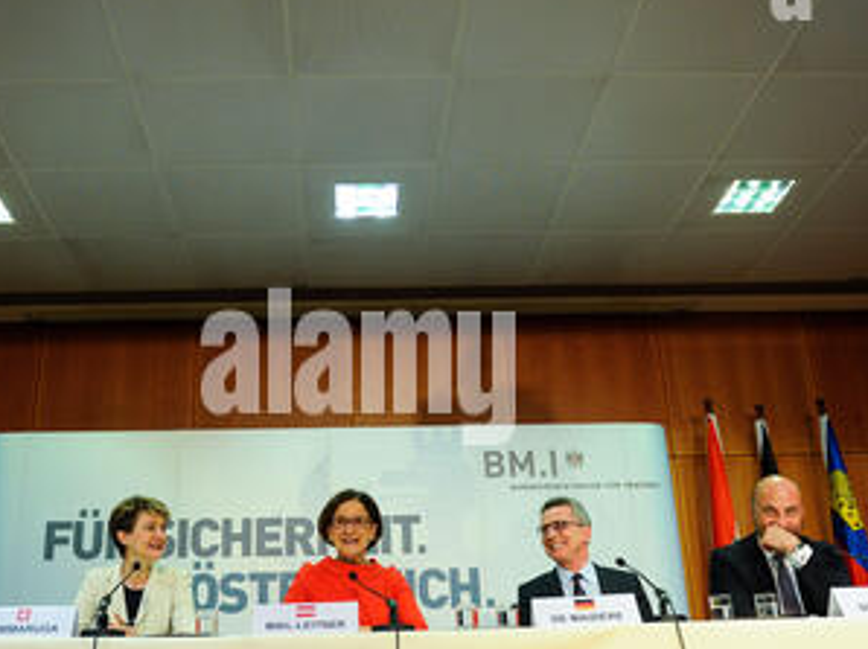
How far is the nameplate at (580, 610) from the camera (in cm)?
203.7
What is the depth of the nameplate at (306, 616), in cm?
203.3
